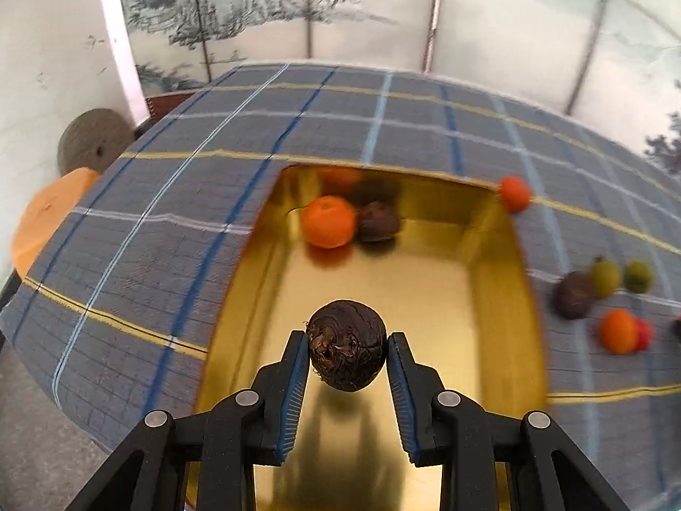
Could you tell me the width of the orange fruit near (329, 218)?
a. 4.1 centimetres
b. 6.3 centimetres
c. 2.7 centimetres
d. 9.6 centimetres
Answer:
a
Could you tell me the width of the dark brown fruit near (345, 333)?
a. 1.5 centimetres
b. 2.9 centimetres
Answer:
b
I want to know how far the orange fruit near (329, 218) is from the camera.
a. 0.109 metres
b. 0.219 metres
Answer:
b
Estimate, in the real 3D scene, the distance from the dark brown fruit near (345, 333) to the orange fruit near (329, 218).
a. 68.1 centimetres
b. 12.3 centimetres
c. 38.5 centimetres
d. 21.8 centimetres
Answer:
b
